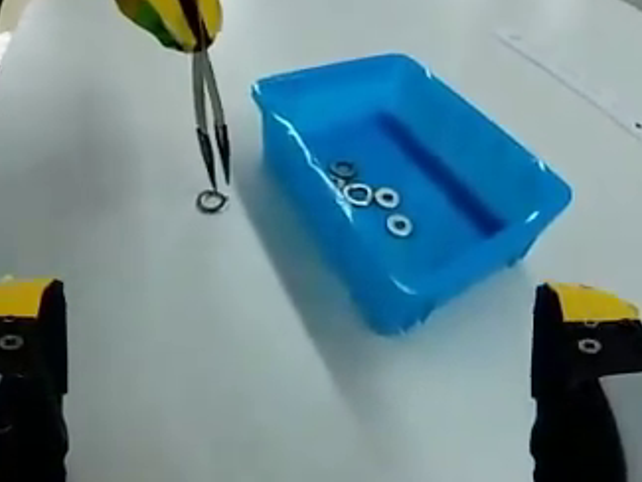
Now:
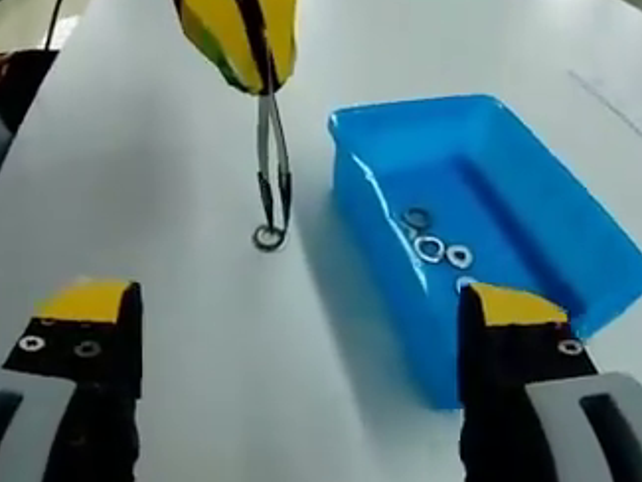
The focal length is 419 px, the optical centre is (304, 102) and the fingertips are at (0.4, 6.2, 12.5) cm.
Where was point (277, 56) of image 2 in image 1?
[206, 16]
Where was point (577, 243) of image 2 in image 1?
[497, 177]
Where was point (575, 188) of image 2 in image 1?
[491, 129]
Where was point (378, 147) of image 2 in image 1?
[301, 108]
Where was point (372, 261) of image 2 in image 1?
[307, 211]
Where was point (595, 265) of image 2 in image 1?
[516, 194]
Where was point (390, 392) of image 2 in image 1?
[339, 327]
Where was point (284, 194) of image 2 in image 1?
[223, 149]
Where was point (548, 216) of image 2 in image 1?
[466, 154]
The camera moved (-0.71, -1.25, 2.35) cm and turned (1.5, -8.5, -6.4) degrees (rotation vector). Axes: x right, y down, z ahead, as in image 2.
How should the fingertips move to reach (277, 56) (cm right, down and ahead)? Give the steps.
Match in image 1: (206, 16)
Lens distortion: too large to triangulate
Depth: about 16.7 cm
Right of the camera = (x - centre x) * depth / focal length = (277 - 304) * 16.7 / 419 = -1.1 cm
Down from the camera = (y - centre y) * depth / focal length = (56 - 102) * 16.7 / 419 = -1.8 cm
Offset = (right, down, depth) - fingertips = (-1.1, -1.8, 16.7) - (0.4, 6.2, 12.5) = (-1.5, -8.0, 4.2) cm
Between the fingers? no
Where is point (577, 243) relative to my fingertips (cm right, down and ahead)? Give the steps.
Match in image 1: (497, 177)
Lens distortion: too large to triangulate
Depth: about 18.6 cm
Right of the camera: about 15.1 cm
Down from the camera: about 7.8 cm
Offset = (right, down, depth) - fingertips = (15.1, 7.8, 18.6) - (0.4, 6.2, 12.5) = (14.7, 1.6, 6.1) cm
Between the fingers? no
